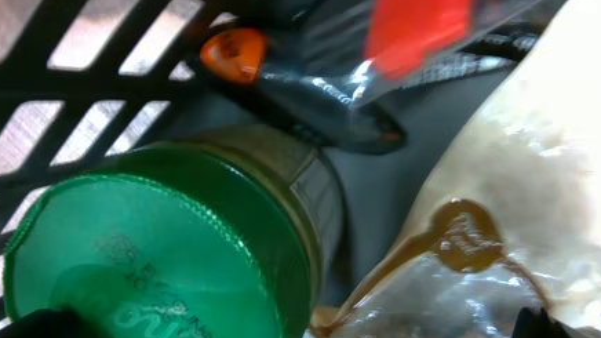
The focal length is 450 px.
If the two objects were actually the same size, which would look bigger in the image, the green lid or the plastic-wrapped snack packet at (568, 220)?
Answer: The green lid
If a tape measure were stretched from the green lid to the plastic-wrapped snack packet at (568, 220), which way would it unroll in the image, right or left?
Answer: Right
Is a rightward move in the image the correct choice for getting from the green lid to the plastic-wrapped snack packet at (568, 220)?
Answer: Yes
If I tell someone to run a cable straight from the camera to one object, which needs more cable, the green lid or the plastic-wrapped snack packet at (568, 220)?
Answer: The plastic-wrapped snack packet
